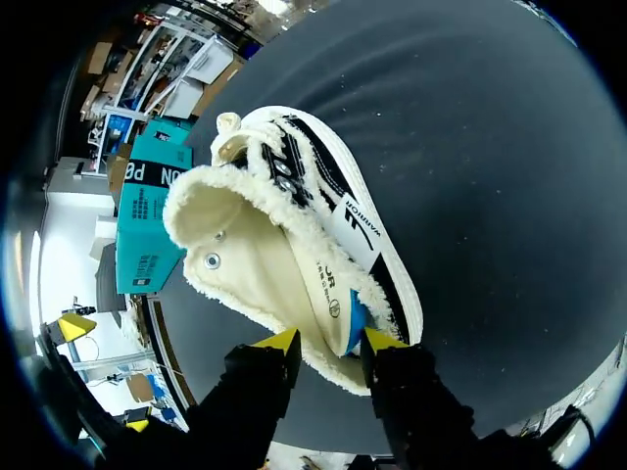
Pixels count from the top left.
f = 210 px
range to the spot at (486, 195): 11 cm
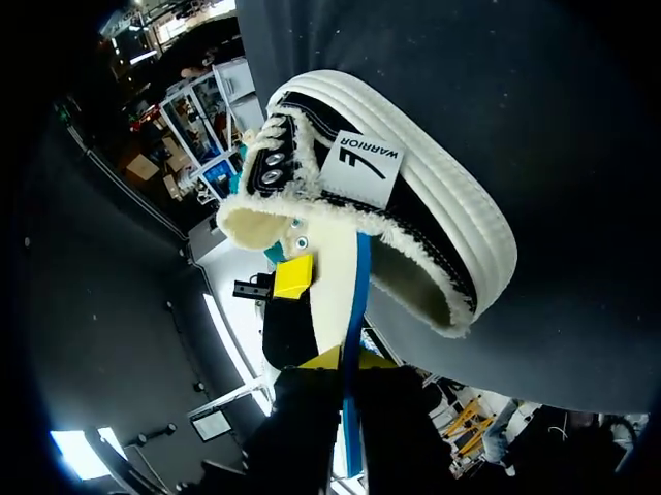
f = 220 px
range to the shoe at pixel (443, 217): 8 cm
